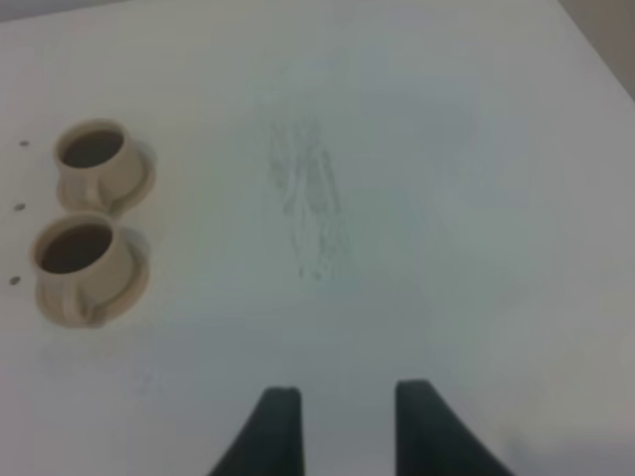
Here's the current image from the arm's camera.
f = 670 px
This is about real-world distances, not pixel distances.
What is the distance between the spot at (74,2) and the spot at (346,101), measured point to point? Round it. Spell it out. thirty-three centimetres
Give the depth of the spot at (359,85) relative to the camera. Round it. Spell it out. fifty-seven centimetres
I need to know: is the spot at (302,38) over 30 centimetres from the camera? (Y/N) Y
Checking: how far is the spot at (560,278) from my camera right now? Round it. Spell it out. forty-two centimetres
